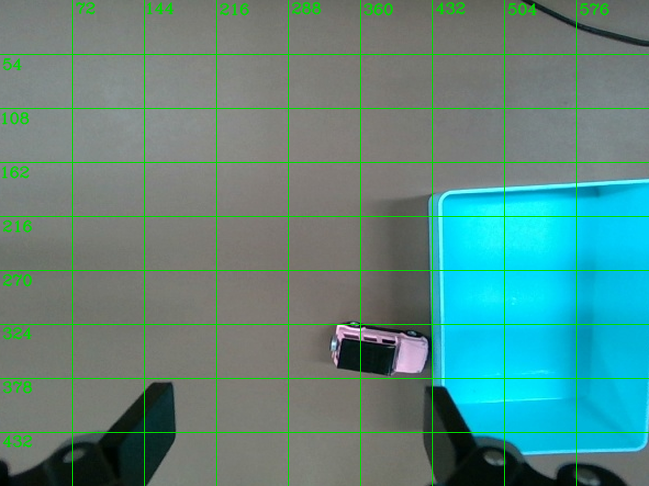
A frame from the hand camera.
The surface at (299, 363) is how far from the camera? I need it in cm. 59.3
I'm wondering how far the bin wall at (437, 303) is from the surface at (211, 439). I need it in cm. 38.3
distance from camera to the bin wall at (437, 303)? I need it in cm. 50.1
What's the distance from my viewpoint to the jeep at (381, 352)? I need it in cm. 54.4
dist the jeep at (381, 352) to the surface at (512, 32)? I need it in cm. 43.0
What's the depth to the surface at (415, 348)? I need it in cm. 56.0
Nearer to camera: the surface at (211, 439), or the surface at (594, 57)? surface at (594, 57)
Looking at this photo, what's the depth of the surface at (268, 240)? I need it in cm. 56.3
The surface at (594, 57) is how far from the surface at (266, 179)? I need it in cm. 43.5
